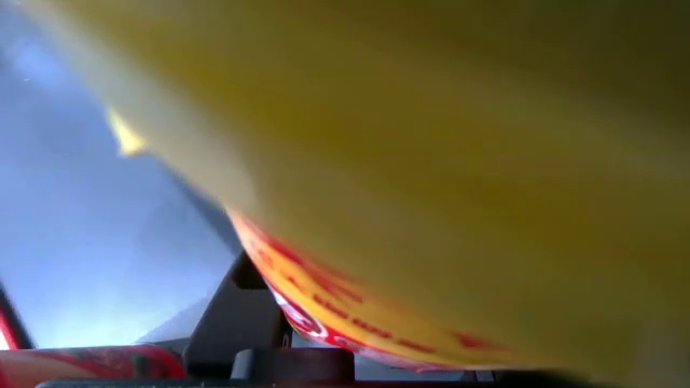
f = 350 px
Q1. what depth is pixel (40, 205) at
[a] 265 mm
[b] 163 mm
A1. [a]

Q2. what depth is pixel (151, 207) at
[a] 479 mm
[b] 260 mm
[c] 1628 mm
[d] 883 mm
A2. [b]

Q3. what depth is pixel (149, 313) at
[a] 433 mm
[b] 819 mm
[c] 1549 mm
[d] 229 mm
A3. [d]

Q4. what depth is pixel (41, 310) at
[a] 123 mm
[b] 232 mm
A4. [b]

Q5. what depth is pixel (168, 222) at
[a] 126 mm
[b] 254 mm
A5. [b]

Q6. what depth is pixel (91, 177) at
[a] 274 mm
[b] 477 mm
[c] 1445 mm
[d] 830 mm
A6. [a]

